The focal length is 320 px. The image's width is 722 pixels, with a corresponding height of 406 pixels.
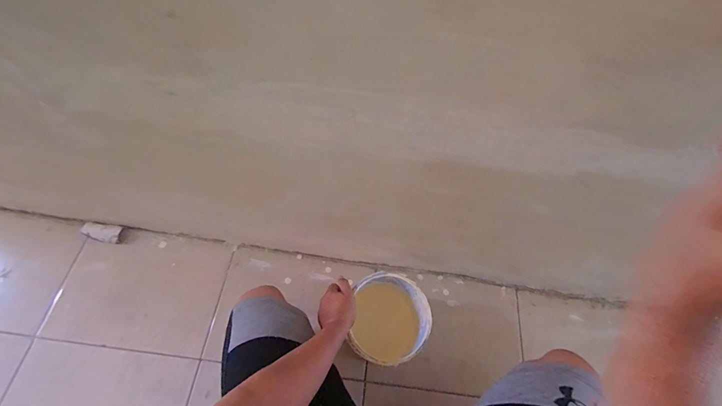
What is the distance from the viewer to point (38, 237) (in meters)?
0.892

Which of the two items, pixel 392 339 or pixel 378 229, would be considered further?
pixel 392 339

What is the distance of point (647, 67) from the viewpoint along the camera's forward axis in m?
0.264

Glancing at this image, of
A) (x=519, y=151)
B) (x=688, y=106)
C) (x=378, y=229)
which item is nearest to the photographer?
(x=688, y=106)

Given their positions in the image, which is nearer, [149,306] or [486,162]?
[486,162]

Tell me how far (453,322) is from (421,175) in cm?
56.6

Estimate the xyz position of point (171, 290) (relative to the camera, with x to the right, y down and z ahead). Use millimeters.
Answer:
(-516, 238, 880)

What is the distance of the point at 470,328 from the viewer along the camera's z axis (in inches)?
33.50

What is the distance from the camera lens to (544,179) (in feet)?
1.400

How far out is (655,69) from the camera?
0.263 m

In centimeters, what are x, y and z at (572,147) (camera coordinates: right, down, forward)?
(23.7, -6.3, 36.3)

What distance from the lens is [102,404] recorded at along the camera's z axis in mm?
788

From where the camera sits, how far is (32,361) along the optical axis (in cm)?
82.3

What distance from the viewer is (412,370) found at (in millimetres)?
804

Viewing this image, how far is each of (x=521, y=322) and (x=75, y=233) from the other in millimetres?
1249

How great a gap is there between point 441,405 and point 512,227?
49.0cm

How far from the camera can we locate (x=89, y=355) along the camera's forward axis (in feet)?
2.715

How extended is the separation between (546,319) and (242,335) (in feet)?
2.465

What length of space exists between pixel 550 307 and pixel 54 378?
1.288 m

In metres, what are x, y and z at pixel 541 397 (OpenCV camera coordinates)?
(0.280, 0.302, 0.501)

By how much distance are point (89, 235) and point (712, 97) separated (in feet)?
4.037

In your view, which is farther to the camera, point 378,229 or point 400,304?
point 400,304

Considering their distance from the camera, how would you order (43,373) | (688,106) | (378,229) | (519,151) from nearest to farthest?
(688,106)
(519,151)
(378,229)
(43,373)
